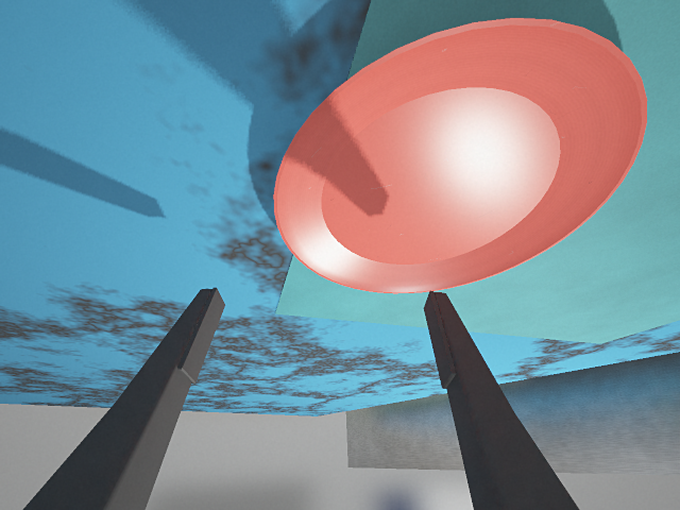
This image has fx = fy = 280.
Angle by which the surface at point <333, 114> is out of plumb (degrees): 61
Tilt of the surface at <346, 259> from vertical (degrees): 64
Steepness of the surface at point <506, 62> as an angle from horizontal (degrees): 27
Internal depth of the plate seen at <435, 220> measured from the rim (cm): 1.0
